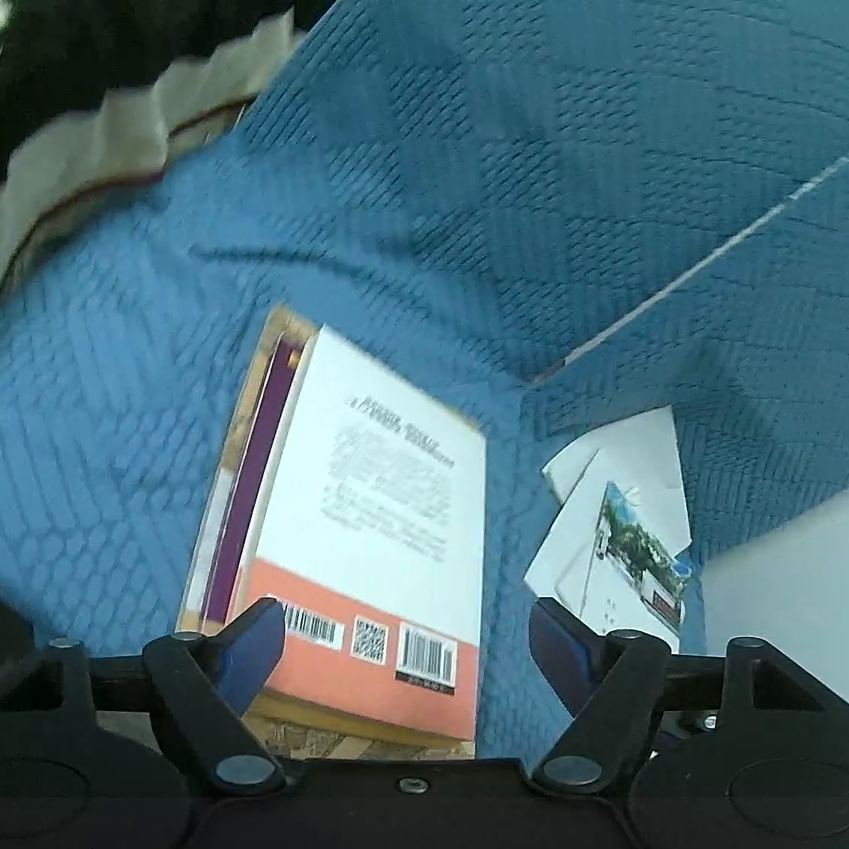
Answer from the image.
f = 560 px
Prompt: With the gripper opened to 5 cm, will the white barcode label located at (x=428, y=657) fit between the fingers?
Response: Yep

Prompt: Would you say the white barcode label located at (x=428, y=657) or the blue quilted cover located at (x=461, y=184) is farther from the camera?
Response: blue quilted cover

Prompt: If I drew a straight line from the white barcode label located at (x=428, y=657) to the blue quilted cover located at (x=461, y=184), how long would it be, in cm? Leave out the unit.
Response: 36.5

